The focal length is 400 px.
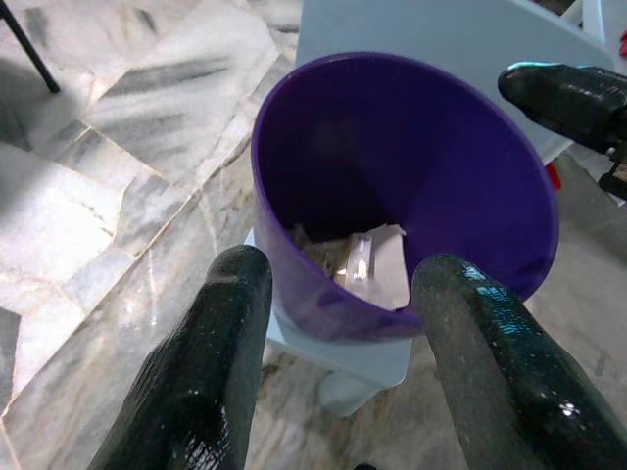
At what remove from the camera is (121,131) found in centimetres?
98.4

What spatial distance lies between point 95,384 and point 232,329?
0.804 metres

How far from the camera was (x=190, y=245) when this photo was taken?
88.2cm

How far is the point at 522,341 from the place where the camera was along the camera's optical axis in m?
0.062

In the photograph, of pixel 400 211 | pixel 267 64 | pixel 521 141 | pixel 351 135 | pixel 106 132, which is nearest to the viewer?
pixel 521 141

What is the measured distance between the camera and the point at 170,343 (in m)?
0.063

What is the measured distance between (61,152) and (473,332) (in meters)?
1.070

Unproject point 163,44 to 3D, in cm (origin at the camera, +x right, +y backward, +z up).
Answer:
(-44.1, -115.6, 53.7)

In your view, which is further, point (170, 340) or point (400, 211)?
point (400, 211)

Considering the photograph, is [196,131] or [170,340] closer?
[170,340]

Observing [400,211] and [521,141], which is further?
[400,211]

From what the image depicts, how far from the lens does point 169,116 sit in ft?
3.407

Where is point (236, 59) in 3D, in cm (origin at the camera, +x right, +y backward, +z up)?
(-23.5, -119.3, 51.0)

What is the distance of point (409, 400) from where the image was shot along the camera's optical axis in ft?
2.733

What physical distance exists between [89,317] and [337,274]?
51.7 cm

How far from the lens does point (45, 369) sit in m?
0.713

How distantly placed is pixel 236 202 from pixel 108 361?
431 millimetres

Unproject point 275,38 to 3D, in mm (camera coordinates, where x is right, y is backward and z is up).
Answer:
(-126, -1277, 612)

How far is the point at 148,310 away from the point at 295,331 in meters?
0.393

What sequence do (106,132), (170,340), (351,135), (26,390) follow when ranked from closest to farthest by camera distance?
(170,340) < (351,135) < (26,390) < (106,132)

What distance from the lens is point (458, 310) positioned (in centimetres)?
7.9

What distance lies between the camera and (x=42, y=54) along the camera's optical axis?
104.3cm

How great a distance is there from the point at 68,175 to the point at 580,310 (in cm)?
130.0
